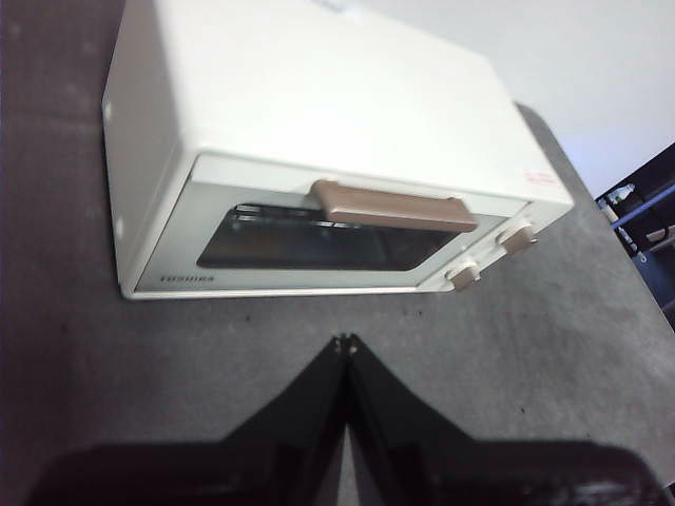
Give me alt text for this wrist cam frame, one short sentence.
A white toaster oven with its door shut sits on a dark grey surface, with dark gripper fingers in the foreground.
To grab the bar handle @ [392, 207], do I steer left or right?
right
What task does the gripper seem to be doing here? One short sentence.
It's probably approaching the appliance to open its door or work its controls, though it isn't touching anything yet.
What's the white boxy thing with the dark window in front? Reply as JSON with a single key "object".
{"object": "toaster oven"}
